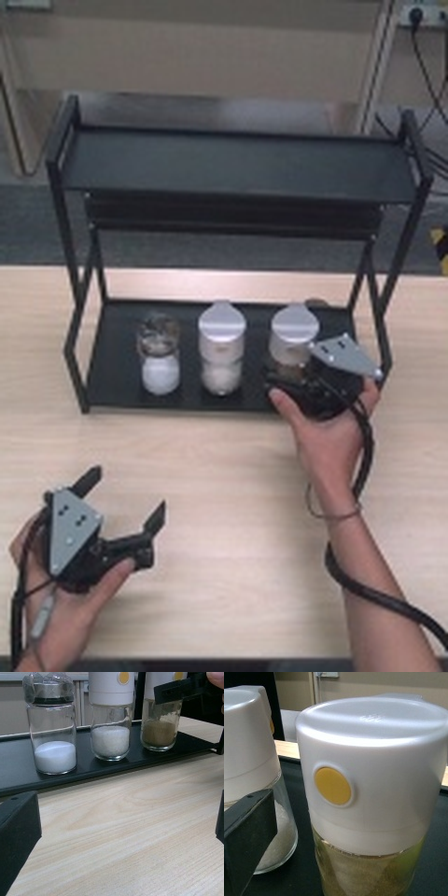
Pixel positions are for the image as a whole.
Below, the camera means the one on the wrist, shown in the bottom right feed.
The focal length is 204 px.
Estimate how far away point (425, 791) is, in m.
0.069
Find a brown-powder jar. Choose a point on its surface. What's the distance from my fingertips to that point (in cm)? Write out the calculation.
Where the fingertips would meet: at (360, 795), depth ~ 11.2 cm
Brown-powder jar: at (375, 765), depth ~ 5.9 cm
Forward = object depth - fingertip depth = 5.9 - 11.2 = -5.3 cm
Right of the fingertips ~ 0.0 cm
Down from the fingertips ~ -1.2 cm
Straight-line distance = sqrt(forward**2 + right**2 + down**2) = sqrt((-5.3)**2 + 0.0**2 + (-1.2)**2) = 5.4 cm
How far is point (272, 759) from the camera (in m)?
0.124
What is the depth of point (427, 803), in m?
0.074
